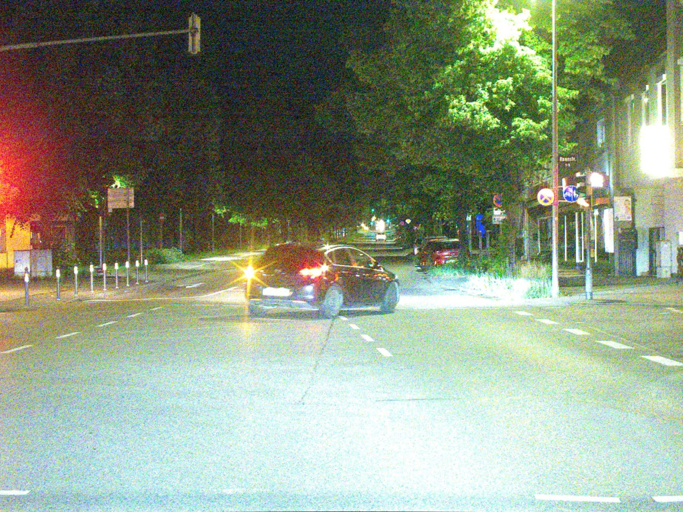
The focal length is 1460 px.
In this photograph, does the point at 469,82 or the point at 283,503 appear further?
the point at 469,82

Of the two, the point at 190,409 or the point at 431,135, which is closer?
the point at 190,409

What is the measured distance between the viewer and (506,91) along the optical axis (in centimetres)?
3916

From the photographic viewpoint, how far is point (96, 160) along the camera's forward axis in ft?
191

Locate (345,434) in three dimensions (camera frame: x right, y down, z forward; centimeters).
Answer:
(3, 137, 1127)

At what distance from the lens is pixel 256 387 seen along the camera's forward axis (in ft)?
48.6

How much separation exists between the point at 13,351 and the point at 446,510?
11962mm

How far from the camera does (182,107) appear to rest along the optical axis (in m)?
67.2

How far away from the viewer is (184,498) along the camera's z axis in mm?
8476

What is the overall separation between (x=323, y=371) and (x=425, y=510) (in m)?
8.54

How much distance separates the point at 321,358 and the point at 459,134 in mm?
22277

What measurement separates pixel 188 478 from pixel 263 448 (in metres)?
1.19

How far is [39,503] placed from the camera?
325 inches

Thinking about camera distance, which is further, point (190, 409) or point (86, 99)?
point (86, 99)

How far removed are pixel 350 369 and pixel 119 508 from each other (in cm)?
898

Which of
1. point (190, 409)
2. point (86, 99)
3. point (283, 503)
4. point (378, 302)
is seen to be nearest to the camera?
point (283, 503)

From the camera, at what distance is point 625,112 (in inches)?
2021

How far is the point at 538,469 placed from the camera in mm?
9716

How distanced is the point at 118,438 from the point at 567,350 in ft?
34.6

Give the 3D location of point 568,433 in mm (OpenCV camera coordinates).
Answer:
(1783, 1383, 11489)

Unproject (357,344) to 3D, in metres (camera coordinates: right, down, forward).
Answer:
(0.24, 1.27, 21.13)

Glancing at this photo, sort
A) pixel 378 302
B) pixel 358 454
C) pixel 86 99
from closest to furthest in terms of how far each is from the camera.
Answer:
1. pixel 358 454
2. pixel 378 302
3. pixel 86 99

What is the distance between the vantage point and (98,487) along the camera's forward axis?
347 inches
